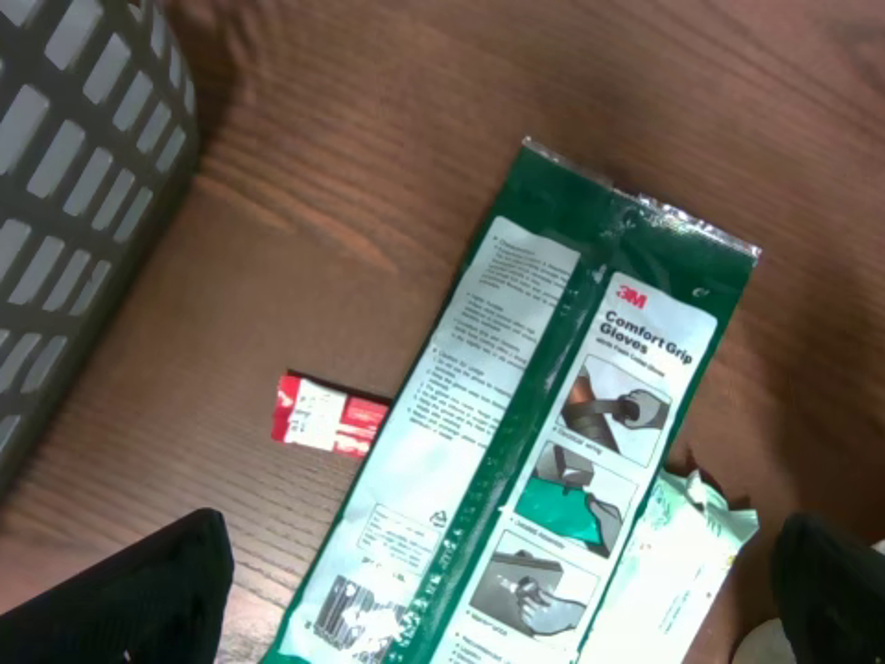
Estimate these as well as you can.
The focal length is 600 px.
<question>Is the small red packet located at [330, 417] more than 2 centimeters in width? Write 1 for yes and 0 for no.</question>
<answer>1</answer>
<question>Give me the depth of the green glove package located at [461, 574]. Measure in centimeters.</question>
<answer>28.3 centimeters</answer>
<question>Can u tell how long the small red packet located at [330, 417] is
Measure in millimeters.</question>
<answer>53 millimeters</answer>
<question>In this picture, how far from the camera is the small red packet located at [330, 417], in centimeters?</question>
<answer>30.4 centimeters</answer>
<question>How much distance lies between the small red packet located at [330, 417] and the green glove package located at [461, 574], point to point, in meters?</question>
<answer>0.100 meters</answer>
